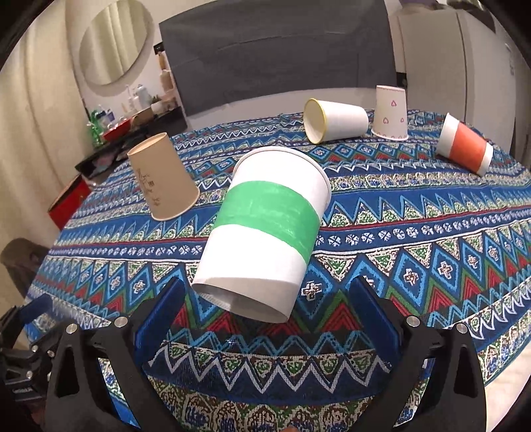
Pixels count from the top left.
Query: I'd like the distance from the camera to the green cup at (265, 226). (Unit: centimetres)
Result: It's about 9.5 cm away.
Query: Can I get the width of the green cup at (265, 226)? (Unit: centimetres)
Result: Best guess: 5.4 cm.
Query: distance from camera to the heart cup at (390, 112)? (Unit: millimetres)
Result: The heart cup at (390, 112) sits about 256 mm away.
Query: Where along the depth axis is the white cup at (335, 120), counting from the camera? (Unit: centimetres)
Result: It's 25.4 cm away.
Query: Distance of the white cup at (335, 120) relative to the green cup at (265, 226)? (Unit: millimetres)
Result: Around 239 mm, point to point.
